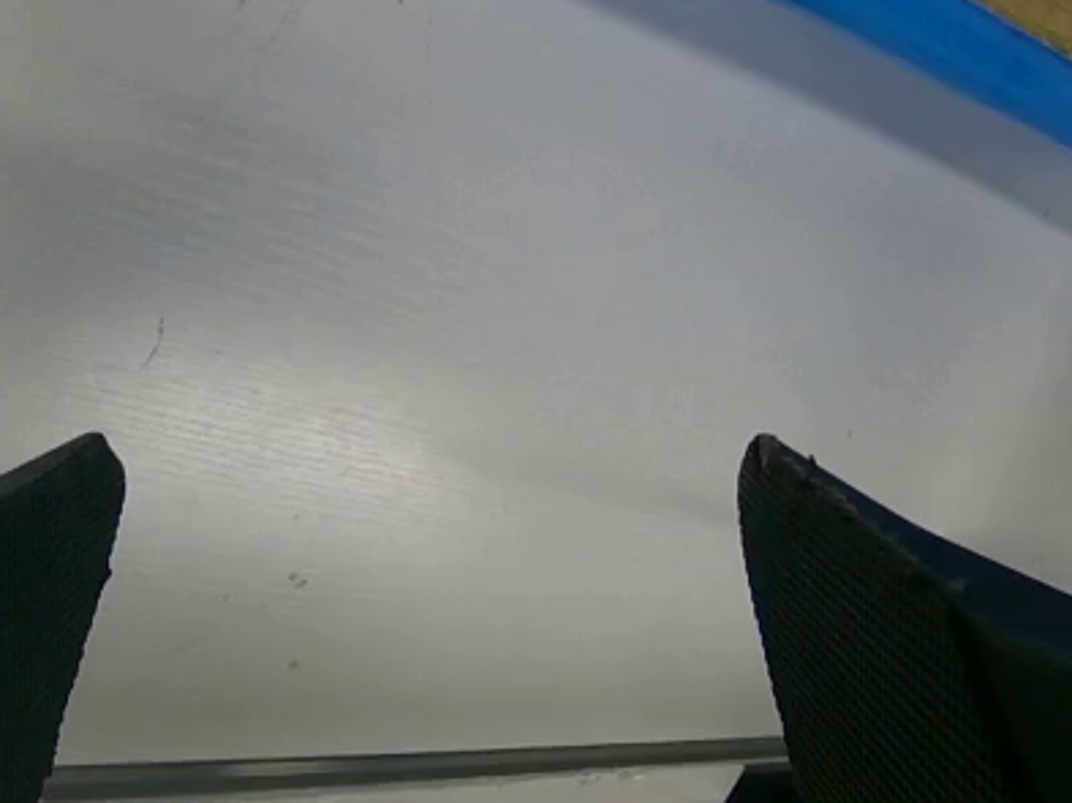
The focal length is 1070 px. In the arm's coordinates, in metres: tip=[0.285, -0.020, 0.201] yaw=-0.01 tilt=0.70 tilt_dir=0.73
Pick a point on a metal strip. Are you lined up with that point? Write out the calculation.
Metal strip: at (93, 782)
Where the gripper would land if lowered vertically: (89, 146)
Error right in the picture ≈ -0.030 m
Error up in the picture ≈ -0.232 m
Picture right, in the arm's axes = (cos(yaw), sin(yaw)) = (cos(-0.01), sin(-0.01)) = (1.000, -0.010)
Picture up, in the arm's axes = (-sin(yaw), cos(yaw)) = (0.010, 1.000)
Move = error right · picture right + error up · picture up = -0.030 · (1.000, -0.010) + (-0.232) · (0.010, 1.000) = (-0.032, -0.232) m
New position = tip + move = (0.285, -0.020) + (-0.032, -0.232) = (0.253, -0.252) m
Length of the move = √((-0.032)² + (-0.232)²) = 0.234 m
Lined up (within 0.02 m)? 0.234 ≥ 0.02, so no
